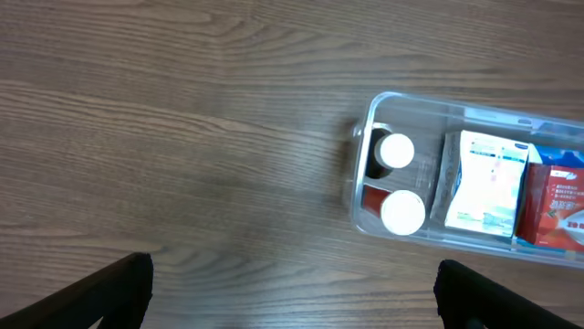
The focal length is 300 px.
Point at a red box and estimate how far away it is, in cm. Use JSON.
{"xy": [550, 228], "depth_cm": 31.0}
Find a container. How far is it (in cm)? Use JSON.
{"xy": [418, 117], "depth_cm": 37.1}
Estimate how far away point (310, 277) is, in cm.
36.3
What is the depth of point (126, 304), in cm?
8.2
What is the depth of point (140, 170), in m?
0.353
